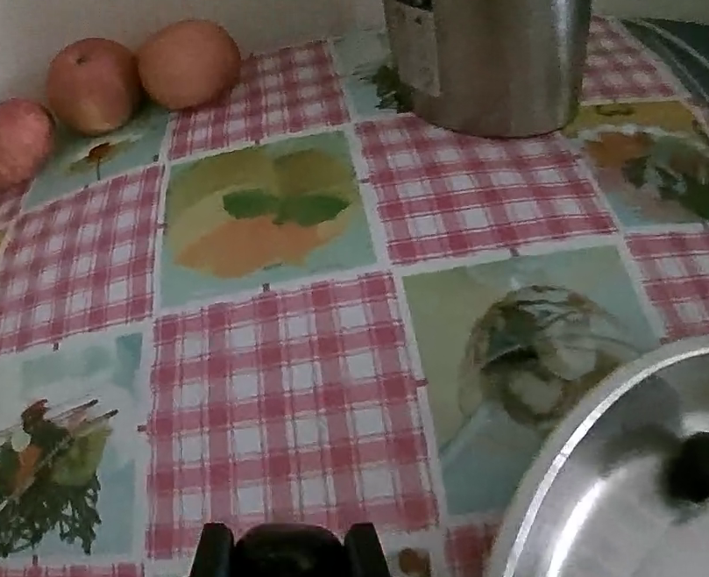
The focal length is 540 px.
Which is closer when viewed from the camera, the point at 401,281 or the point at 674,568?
the point at 674,568

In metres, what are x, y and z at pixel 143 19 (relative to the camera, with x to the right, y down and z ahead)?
(-0.155, -0.223, 0.368)

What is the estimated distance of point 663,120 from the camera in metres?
0.311

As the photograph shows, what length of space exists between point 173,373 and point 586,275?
0.204 m

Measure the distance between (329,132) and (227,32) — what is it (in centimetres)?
12.3

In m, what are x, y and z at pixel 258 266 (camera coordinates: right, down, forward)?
(-0.048, -0.012, 0.270)

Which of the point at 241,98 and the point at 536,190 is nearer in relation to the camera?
the point at 536,190

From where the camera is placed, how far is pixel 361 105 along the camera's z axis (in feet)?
1.135

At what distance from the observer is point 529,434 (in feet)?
0.672

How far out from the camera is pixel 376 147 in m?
0.313

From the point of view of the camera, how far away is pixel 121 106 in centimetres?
36.5

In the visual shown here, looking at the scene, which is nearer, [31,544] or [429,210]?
[31,544]

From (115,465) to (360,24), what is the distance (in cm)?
37.2

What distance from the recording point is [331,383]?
9.00 inches

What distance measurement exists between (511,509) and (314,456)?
0.281 ft

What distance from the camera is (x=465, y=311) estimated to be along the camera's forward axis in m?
0.241

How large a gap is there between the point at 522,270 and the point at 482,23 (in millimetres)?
133

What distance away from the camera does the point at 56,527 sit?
0.202 m

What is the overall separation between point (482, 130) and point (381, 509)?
225mm

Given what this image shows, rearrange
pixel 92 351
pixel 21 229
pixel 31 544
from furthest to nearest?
pixel 21 229
pixel 92 351
pixel 31 544

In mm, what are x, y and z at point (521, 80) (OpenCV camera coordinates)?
(96, -121, 282)

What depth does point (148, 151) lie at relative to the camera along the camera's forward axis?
34.8cm

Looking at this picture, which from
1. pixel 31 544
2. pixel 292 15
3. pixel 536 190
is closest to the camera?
pixel 31 544
